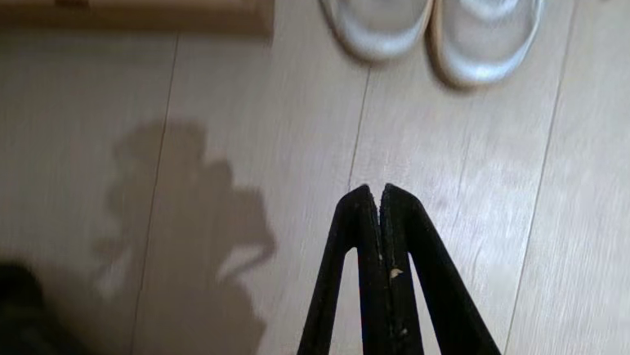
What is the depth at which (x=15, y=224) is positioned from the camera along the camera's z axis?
58.2 centimetres

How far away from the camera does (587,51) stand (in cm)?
56.2

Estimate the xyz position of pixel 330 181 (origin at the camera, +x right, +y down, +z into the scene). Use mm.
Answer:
(17, 5, 572)

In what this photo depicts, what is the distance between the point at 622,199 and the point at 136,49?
1.801ft

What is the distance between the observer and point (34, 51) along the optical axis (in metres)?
0.580

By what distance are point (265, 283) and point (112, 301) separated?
0.170 m

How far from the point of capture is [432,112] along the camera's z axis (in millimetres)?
568

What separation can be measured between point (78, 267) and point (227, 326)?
0.176m

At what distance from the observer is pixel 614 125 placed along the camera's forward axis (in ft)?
1.846

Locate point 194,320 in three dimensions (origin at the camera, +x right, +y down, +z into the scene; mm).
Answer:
(-133, 158, 576)

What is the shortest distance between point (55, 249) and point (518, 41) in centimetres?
52.9

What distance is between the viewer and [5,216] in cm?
58.2

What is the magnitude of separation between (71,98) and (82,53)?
0.049 meters

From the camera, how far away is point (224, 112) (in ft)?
1.886

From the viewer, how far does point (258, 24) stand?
20.34 inches

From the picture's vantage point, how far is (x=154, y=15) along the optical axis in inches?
19.48

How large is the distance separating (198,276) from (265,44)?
259mm

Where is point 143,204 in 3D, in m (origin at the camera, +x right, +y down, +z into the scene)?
(-0.186, 0.030, 0.578)
